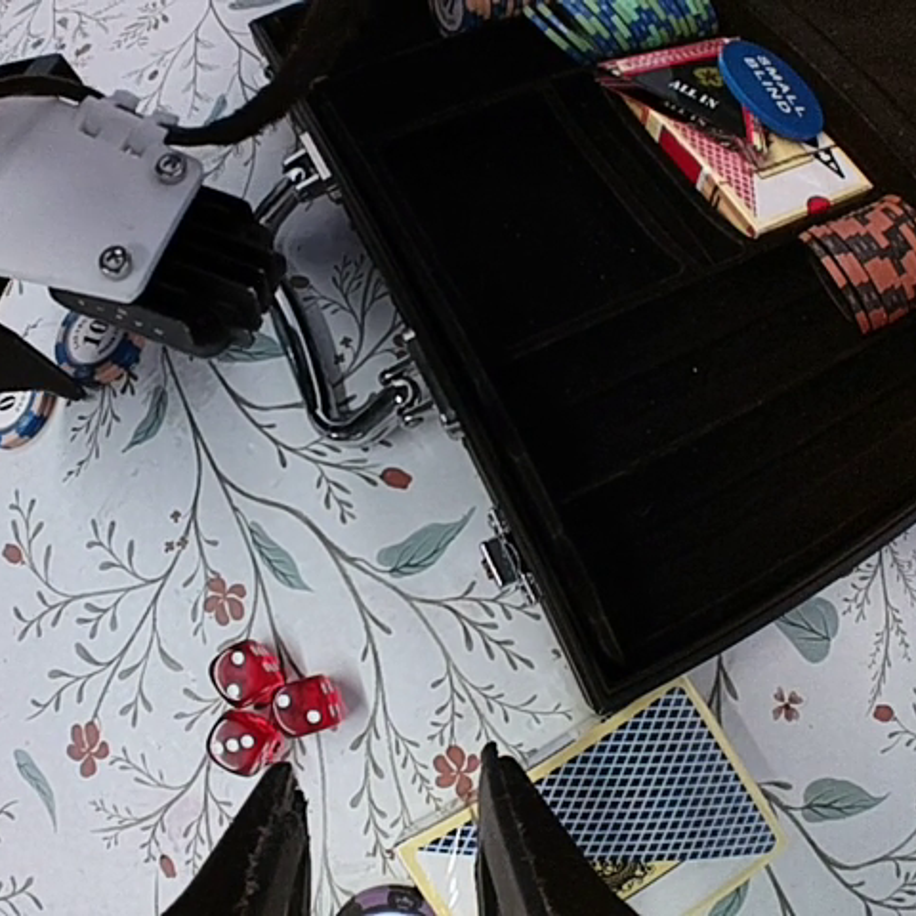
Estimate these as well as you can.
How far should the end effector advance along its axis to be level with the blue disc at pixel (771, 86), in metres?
It's 0.163 m.

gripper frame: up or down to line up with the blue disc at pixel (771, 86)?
Go up.

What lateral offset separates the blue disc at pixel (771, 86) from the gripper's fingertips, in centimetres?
Something like 14.4 cm right.

